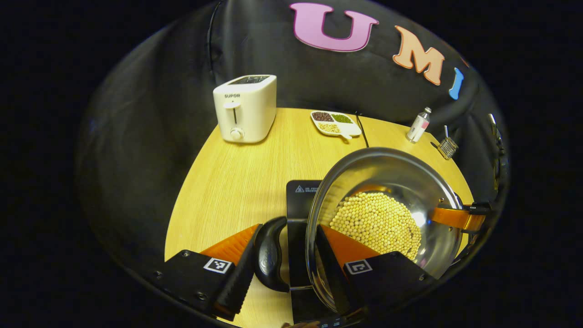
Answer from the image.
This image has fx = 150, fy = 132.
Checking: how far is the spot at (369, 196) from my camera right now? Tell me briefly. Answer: Estimated at 8.1in.
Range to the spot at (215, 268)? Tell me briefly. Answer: Roughly 2.3in from the viewpoint.
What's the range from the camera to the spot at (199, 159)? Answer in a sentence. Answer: I'd say 13.0in.
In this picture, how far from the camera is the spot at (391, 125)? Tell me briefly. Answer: Approximately 21.1in.
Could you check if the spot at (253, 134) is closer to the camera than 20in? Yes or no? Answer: Yes
